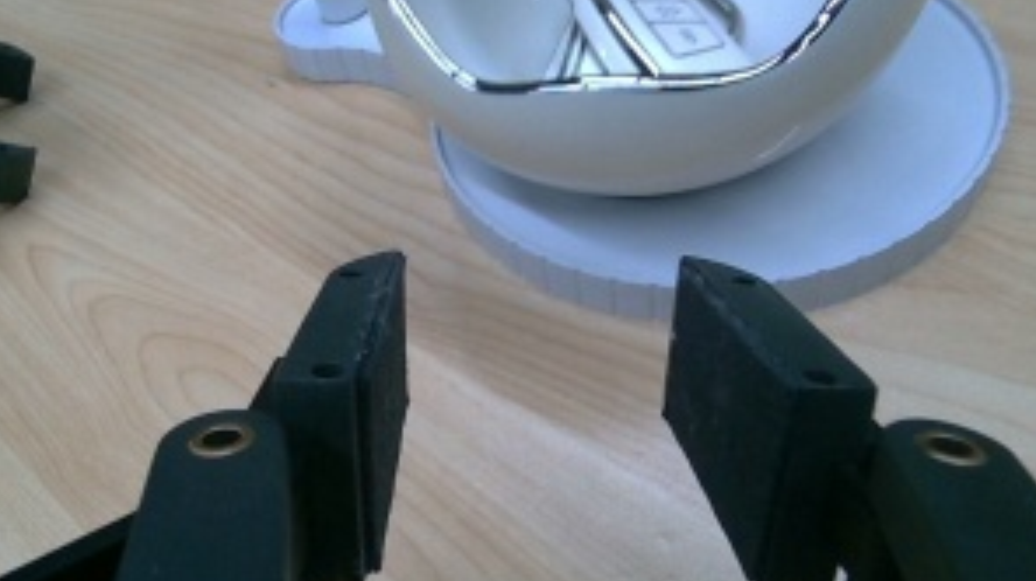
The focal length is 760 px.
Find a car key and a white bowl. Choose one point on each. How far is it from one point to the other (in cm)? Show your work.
Car key: pixel (649, 12), depth ≈ 20.1 cm
White bowl: pixel (509, 64), depth ≈ 23.5 cm
Offset in the image plane ≈ 3.6 cm
Depth offset = 23.5 - 20.1 = 3.4 cm
Straight-line distance = sqrt(offset in the image plane^2 + depth offset^2) = sqrt(3.6^2 + 3.4^2) = 5.0 cm
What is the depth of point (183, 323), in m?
0.233
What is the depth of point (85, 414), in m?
0.218
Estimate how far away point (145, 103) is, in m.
0.313
